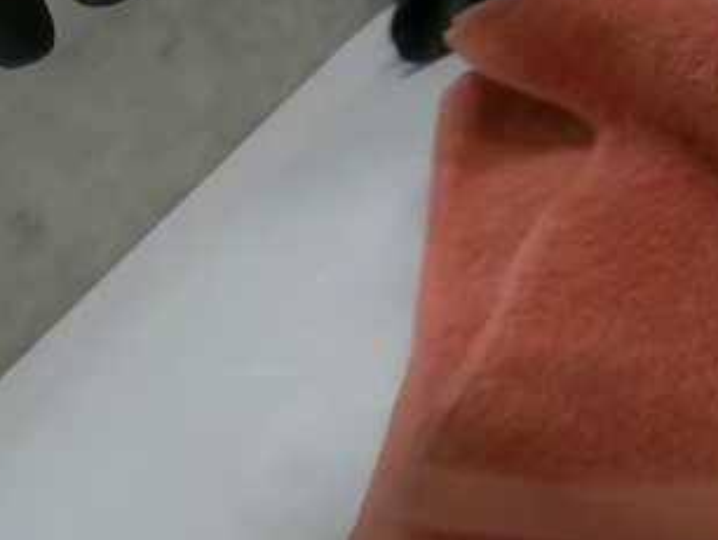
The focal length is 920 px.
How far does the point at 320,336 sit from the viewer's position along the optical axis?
1.298 ft

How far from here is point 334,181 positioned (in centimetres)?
56.2

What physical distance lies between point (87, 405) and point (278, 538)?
247 millimetres

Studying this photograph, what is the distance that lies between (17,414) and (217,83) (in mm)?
382

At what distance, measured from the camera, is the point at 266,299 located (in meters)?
0.471

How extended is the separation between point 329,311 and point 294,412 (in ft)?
0.221

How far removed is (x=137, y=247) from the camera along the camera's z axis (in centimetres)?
76.9

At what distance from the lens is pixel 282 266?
0.495m

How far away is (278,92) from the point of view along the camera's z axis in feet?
2.919

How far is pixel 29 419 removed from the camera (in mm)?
556

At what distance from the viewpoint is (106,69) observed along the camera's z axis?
77.9cm

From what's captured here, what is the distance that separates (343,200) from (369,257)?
0.092 metres

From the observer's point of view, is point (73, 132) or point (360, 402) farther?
point (73, 132)

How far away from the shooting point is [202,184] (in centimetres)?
81.1

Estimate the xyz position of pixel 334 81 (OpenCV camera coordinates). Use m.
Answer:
(-0.022, -0.167, 0.816)

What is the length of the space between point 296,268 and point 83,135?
362mm

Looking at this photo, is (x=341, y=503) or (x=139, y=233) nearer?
(x=341, y=503)

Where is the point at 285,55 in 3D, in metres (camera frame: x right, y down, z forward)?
(-0.072, -0.209, 0.898)

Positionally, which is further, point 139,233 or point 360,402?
point 139,233

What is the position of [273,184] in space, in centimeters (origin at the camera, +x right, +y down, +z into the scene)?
(-6.0, -6.0, 64.8)

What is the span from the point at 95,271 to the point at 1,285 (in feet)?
0.250
